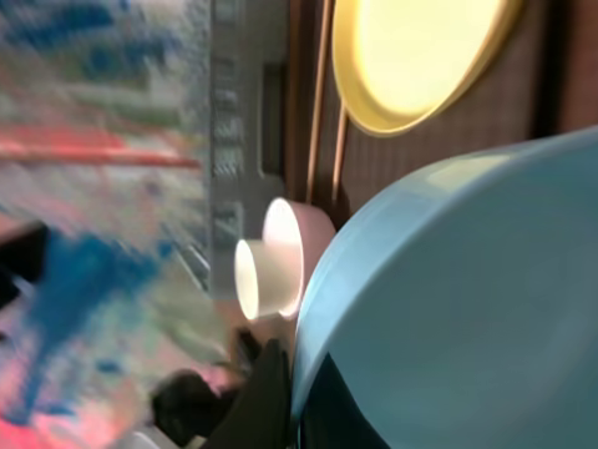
The left-right offset of the yellow plate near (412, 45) with respect to the end effector is 8.6 cm right.
Viewed through the wrist-mounted camera, the yellow plate is displaced vertically from the gripper's boresight by 6.7 cm up.
